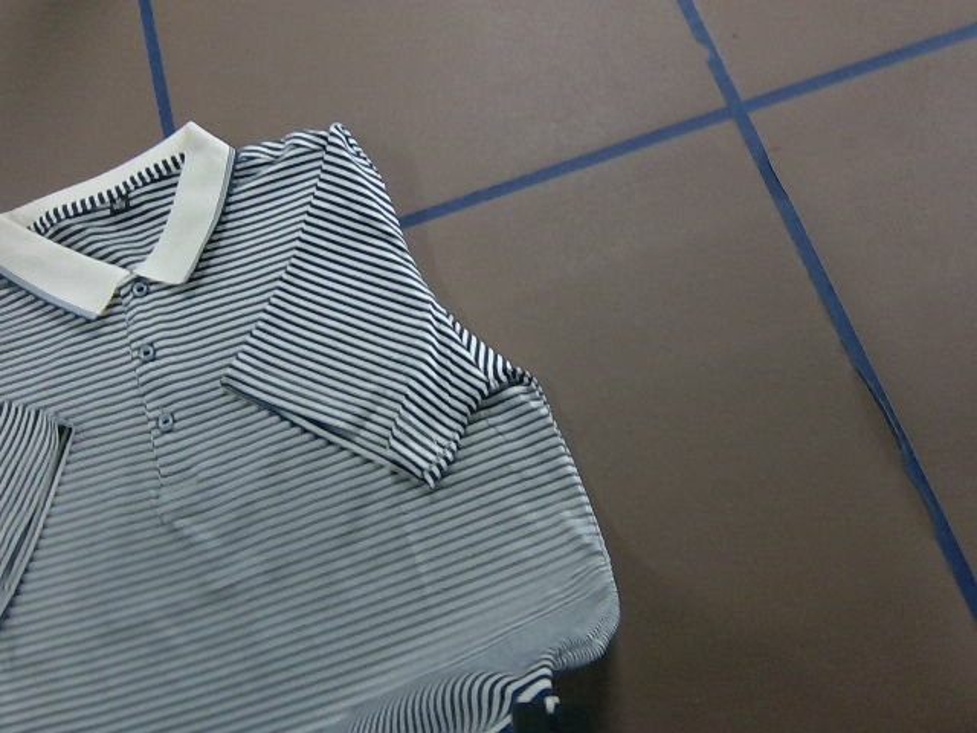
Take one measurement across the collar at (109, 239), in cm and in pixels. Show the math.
True span ≈ 16.7 cm
Endpoints: (19, 284), (227, 181)
Span in pixels = √((227 − 19)² + (284 − 181)²) = 232 px
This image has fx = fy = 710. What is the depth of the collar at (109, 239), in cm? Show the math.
Depth = focal length × true span / span in pixels = 710 × 16.7 / 232 = 51.1 cm
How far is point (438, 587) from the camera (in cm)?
41.9
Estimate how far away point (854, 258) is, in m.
0.45
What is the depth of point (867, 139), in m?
0.47
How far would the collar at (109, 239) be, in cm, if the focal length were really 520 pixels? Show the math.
Depth = focal length × true span / span in pixels = 520 × 16.7 / 232 = 37.4 cm
